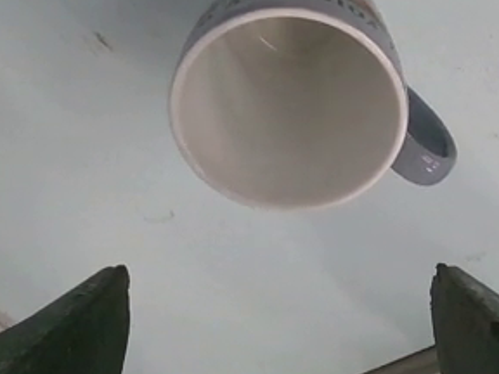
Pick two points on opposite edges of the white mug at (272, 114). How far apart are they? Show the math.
Actual size ≈ 6.8 cm
Endpoints: (190, 163), (392, 45)
Apparent size = √((392 - 190)² + (163 - 45)²) = 234 px
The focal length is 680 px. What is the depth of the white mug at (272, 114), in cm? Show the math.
Depth = focal length × actual size / apparent size = 680 × 6.8 / 234 = 19.8 cm
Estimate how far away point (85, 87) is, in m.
0.29
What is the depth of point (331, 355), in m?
0.39
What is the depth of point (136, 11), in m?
0.27
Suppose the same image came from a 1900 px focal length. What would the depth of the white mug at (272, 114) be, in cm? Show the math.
Depth = focal length × actual size / apparent size = 1900 × 6.8 / 234 = 55.2 cm
